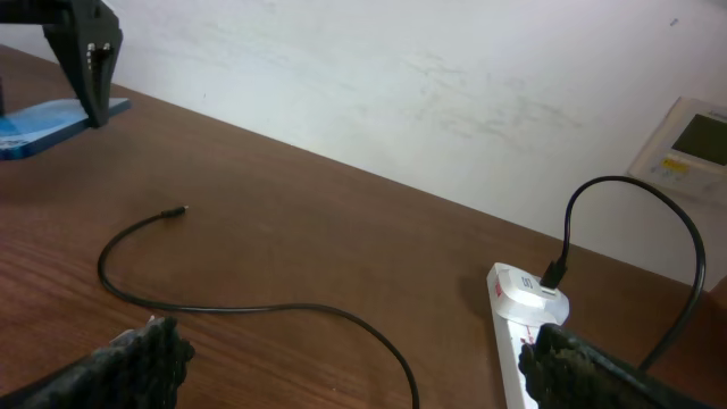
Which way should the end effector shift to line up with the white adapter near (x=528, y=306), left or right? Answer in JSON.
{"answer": "right"}
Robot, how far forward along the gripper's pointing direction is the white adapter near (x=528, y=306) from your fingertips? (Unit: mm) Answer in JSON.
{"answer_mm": 204}
